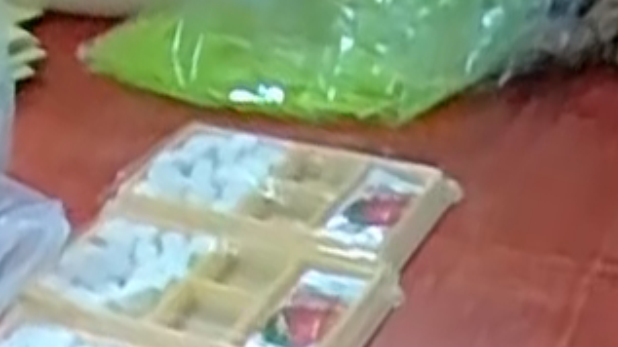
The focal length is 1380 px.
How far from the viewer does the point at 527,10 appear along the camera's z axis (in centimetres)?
69.3

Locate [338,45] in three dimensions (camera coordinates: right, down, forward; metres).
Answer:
(0.013, -0.060, 0.653)

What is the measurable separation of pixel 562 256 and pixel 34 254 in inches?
8.41

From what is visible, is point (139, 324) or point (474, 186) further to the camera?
point (474, 186)

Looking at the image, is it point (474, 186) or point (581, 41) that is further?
point (581, 41)

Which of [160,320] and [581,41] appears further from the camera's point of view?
[581,41]

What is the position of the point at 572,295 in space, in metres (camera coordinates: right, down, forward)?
(0.099, 0.046, 0.536)

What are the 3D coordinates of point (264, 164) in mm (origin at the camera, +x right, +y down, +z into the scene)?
(-20, -4, 628)

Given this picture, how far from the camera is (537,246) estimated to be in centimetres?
58.0

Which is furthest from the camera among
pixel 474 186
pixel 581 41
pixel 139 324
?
pixel 581 41

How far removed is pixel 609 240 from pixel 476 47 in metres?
0.138

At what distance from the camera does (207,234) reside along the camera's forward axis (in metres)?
0.564

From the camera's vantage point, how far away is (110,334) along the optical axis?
51.3 cm

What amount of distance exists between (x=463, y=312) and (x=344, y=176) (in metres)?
0.107

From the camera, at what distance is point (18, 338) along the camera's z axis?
19.98 inches

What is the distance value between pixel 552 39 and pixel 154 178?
215 mm

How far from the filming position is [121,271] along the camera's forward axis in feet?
1.803

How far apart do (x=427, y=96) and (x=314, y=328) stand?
0.188 m

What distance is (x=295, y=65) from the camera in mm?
672

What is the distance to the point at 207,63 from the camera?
0.685 meters

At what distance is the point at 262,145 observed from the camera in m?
0.632

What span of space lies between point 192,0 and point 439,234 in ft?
0.626

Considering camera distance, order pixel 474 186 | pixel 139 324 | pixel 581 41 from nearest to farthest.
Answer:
1. pixel 139 324
2. pixel 474 186
3. pixel 581 41
